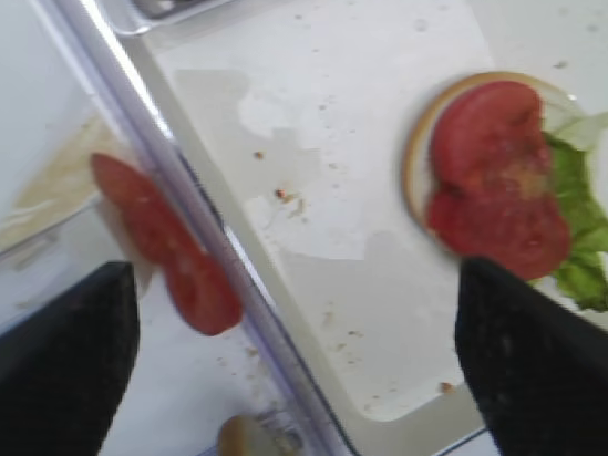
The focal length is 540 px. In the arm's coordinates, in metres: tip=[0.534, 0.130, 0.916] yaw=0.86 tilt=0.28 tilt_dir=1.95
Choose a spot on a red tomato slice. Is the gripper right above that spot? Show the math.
Red tomato slice: pixel (203, 297)
Where the gripper would land: (256, 197)
Gap right in the picture: about -0.025 m
Gap up in the picture: about -0.034 m
Picture right, in the arm's axes = (cos(yaw), sin(yaw)) = (cos(0.86), sin(0.86)) = (0.652, 0.758)
Picture up, in the arm's axes = (-sin(yaw), cos(yaw)) = (-0.758, 0.652)
Move = gap right * picture right + gap up * picture up = -0.025 * (0.652, 0.758) + (-0.034) * (-0.758, 0.652) = (0.009, -0.041) m
New position = tip + move = (0.534, 0.130) + (0.009, -0.041) = (0.543, 0.089) m
Distance to move = sqrt(0.009^2 + (-0.041)^2) = 0.042 m
Lined up (within 0.02 m)? 0.042 >= 0.02, so no
